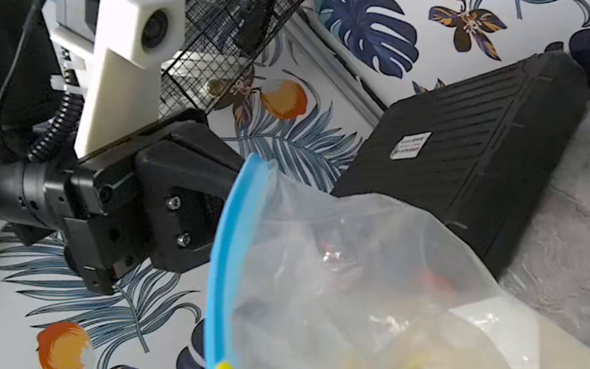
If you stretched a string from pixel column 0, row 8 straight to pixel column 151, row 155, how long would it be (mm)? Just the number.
98
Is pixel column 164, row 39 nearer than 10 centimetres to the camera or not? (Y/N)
N.
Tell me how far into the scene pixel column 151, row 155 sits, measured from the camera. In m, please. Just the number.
0.282
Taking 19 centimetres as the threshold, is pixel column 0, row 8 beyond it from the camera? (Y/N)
Y.
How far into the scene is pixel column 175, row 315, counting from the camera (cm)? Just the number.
89.1
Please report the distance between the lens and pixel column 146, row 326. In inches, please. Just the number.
34.5
